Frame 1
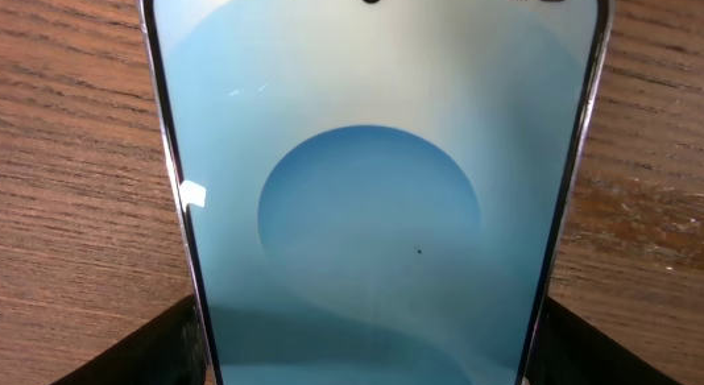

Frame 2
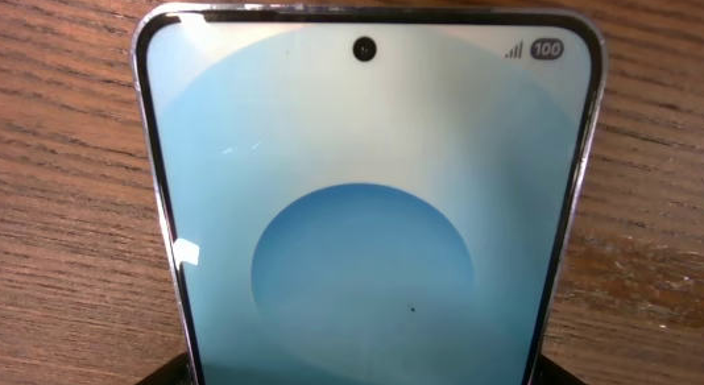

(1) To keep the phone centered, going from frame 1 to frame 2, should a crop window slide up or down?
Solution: down
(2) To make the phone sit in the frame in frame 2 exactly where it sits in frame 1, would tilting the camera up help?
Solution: no
